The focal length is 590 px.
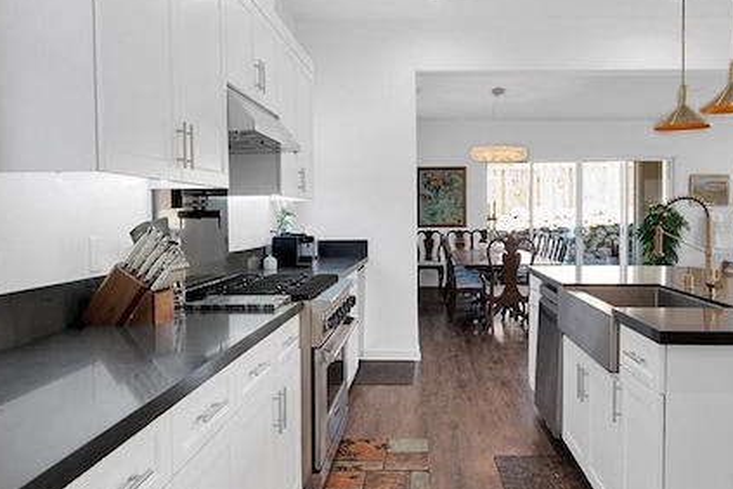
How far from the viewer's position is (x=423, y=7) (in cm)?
461

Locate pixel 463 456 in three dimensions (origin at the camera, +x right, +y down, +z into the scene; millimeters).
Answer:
(505, 1088, 3010)

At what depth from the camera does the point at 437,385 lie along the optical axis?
167 inches

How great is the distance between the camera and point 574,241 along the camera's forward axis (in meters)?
8.97

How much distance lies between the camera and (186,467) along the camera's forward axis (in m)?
1.35

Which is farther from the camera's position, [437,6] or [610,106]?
[610,106]

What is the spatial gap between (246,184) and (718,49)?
4050 mm

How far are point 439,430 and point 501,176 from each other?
640cm

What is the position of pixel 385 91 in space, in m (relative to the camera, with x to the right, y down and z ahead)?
(0.17, -1.29, 4.92)

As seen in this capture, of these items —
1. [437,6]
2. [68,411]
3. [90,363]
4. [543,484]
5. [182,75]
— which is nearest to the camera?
[68,411]

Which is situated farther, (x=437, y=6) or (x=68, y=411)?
(x=437, y=6)

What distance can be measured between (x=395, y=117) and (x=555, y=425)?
2.87 meters

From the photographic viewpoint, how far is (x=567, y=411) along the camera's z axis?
9.22ft

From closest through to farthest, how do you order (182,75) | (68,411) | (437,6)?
1. (68,411)
2. (182,75)
3. (437,6)

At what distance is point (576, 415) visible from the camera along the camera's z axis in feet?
8.70

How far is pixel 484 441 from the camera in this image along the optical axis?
3198 millimetres

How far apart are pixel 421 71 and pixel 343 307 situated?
2.69 meters

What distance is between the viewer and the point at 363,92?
194 inches

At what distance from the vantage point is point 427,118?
9.00m

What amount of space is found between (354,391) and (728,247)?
7493mm

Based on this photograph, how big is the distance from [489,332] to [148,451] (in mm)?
5233

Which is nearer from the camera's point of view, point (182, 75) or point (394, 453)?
point (182, 75)

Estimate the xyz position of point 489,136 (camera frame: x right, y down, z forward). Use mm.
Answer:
(1952, -1709, 9094)
